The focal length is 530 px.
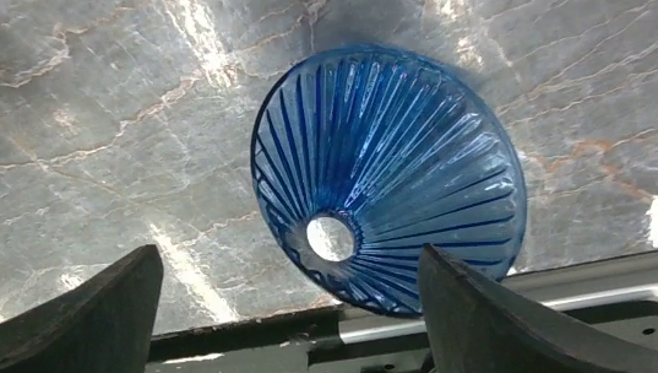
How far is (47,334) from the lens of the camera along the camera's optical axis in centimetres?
8.3

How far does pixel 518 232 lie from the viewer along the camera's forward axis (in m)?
0.184

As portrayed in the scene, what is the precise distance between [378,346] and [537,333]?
0.799 ft

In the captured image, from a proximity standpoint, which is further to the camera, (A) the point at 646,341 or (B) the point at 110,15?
(A) the point at 646,341

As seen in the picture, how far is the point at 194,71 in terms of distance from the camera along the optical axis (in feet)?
0.656

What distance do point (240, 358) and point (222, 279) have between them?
8.0 centimetres

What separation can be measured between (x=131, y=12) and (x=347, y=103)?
0.276ft

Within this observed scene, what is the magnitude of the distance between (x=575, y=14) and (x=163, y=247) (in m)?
0.208

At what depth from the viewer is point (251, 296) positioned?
0.293 meters

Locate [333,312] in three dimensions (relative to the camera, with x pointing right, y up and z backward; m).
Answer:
(0.003, -0.074, -0.309)

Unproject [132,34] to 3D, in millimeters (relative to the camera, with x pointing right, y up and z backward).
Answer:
(-72, 56, -190)

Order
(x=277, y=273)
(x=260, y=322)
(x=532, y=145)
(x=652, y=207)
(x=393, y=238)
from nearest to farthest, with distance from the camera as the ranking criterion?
(x=393, y=238)
(x=532, y=145)
(x=652, y=207)
(x=277, y=273)
(x=260, y=322)

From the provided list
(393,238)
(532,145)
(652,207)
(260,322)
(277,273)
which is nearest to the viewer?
(393,238)

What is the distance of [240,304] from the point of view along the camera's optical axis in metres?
0.299

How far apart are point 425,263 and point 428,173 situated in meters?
0.043

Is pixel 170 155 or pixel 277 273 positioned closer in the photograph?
pixel 170 155

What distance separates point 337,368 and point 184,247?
5.15 inches

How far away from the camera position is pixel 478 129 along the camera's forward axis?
17.9 cm

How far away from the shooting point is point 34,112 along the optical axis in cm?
21.3

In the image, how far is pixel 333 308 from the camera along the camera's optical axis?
0.305 metres

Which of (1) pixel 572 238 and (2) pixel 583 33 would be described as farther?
(1) pixel 572 238

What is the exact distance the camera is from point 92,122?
0.216 metres

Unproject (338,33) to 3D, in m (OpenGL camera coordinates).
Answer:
(0.003, 0.054, -0.190)
